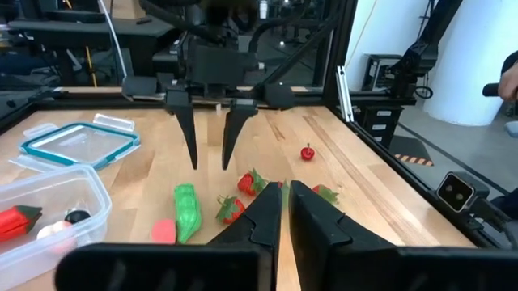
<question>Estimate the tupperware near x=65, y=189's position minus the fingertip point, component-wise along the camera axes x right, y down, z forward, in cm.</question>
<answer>-25.8, 3.3, 21.9</answer>
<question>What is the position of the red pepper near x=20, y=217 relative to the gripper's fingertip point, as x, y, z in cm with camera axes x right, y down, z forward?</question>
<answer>-27.5, 5.7, 17.6</answer>
